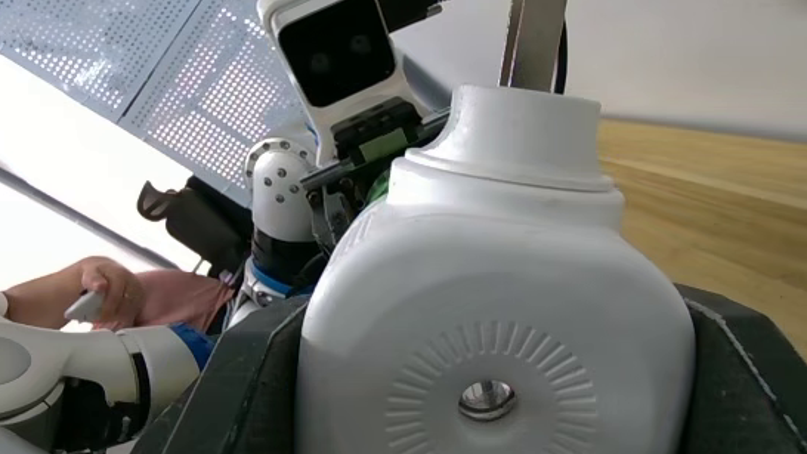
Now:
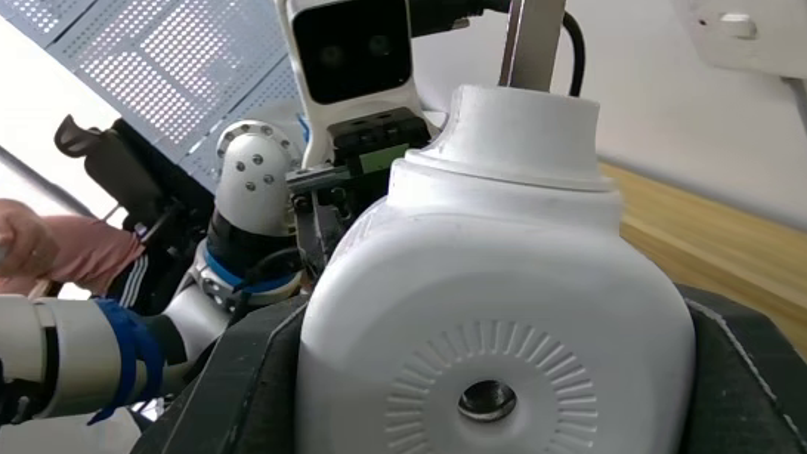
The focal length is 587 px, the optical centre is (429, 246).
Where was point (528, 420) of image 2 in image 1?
moved
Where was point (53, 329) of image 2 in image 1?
[139, 354]
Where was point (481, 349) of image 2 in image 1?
moved
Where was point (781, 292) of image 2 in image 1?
out of view
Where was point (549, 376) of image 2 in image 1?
moved
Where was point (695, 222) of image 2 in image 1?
[761, 166]
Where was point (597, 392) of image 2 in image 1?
moved
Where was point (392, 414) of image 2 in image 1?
moved
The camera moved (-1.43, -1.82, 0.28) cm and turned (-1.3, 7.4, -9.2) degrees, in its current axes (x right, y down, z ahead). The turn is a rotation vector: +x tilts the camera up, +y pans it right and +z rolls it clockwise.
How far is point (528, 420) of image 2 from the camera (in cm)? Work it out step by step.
Match in image 1: it moved, so can't triangulate
Estimated depth: about 8.1 cm
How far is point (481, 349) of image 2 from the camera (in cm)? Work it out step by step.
Match in image 1: it moved, so can't triangulate
Estimated depth: about 7.9 cm
